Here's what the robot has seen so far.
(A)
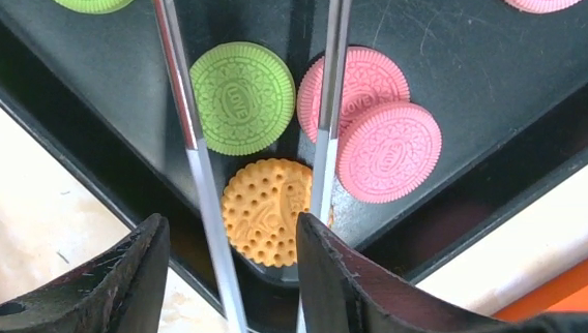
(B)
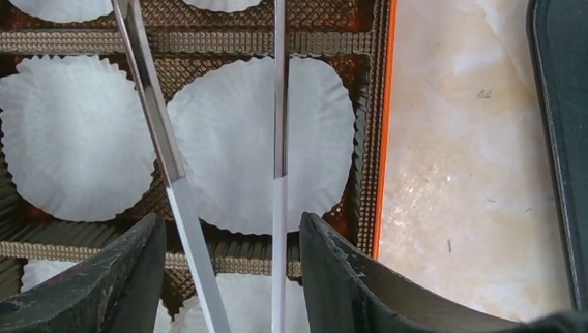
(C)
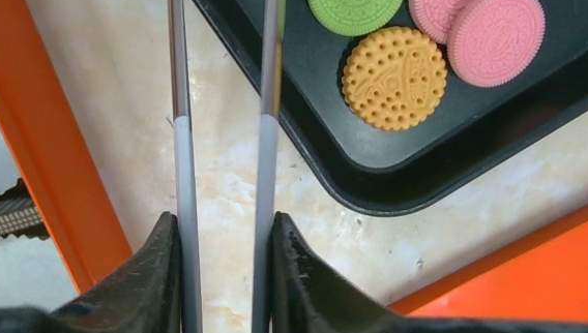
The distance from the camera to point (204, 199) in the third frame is 23.6 centimetres.
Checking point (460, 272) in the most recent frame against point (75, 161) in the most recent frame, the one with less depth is point (75, 161) in the most recent frame.
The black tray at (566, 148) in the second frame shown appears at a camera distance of 23.9 centimetres.
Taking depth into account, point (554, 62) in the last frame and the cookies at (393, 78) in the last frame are 8.3 centimetres apart.
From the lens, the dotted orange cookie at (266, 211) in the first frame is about 18.8 centimetres away.
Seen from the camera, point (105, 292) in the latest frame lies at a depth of 8.0 centimetres.
